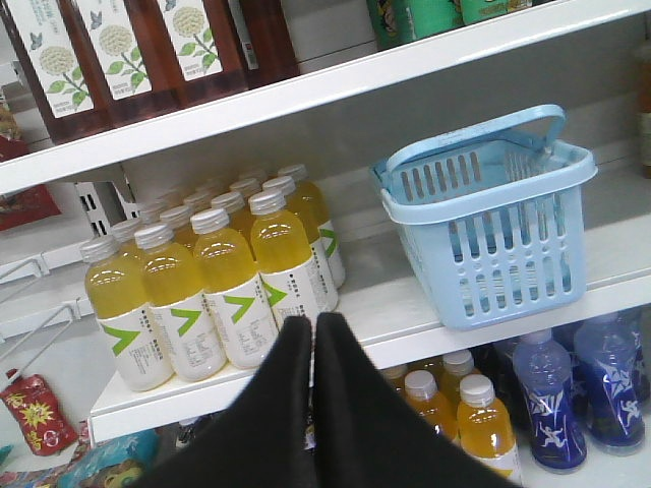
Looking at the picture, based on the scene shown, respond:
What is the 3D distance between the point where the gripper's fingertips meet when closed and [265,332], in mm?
460

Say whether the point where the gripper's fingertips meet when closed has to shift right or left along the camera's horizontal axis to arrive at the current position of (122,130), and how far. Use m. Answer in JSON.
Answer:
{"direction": "left", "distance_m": 0.179}

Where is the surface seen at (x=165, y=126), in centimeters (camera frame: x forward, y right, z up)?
(47.8, -13.9, 9.2)

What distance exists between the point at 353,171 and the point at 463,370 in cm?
36.6

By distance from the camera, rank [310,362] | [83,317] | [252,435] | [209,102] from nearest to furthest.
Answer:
[252,435], [310,362], [209,102], [83,317]

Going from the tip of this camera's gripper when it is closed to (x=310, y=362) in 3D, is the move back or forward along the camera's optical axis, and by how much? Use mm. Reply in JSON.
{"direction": "back", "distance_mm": 26}

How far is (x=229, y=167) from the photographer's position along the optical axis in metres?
0.856

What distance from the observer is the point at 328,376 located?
0.293 feet

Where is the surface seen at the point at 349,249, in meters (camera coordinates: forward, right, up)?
(0.841, 0.062, -0.043)

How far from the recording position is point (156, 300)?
21.93 inches

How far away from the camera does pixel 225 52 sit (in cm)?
52.4

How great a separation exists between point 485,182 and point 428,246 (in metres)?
0.266

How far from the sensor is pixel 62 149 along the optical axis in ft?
1.562

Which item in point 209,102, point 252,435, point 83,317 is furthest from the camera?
point 83,317

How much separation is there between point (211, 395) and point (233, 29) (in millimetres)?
417

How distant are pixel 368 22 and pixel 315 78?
0.350 meters

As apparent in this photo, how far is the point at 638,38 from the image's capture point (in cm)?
79.2

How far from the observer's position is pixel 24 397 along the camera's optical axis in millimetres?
943

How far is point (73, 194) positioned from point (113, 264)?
0.357 metres

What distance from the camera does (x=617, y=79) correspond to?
80.9cm

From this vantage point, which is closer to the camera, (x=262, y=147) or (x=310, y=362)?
(x=310, y=362)

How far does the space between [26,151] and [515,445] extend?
2.606 ft

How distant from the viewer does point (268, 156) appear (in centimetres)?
85.1

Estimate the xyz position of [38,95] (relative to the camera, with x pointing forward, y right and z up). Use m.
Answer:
(0.521, -0.281, 0.133)

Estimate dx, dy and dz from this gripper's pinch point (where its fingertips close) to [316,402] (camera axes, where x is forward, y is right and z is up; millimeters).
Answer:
(-19, 1, -6)

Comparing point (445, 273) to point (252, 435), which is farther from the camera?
point (445, 273)

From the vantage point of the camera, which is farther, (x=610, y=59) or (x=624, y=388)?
(x=610, y=59)
